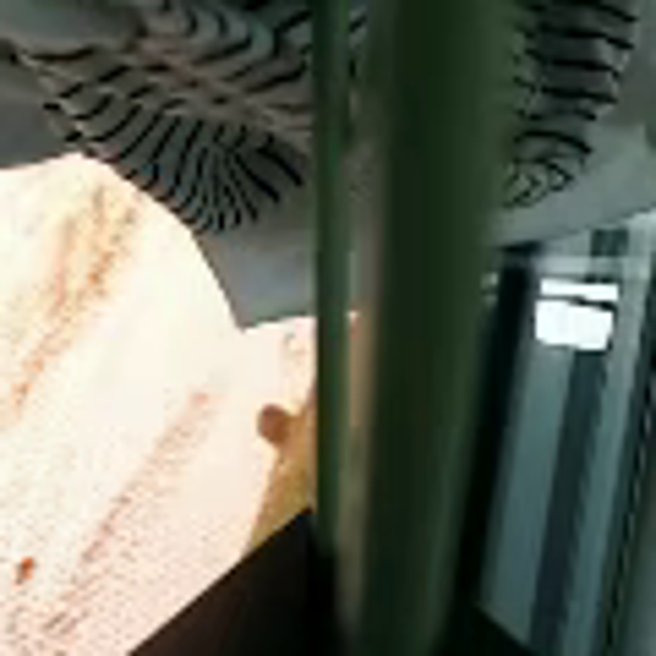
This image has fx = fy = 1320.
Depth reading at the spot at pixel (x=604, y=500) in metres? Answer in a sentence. The camera is 0.30 m from the spot at pixel (x=604, y=500).
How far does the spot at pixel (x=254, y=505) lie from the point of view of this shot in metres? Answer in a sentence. That's 0.29 m.
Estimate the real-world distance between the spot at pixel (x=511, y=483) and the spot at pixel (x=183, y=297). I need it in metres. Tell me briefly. Roughly 0.09 m.
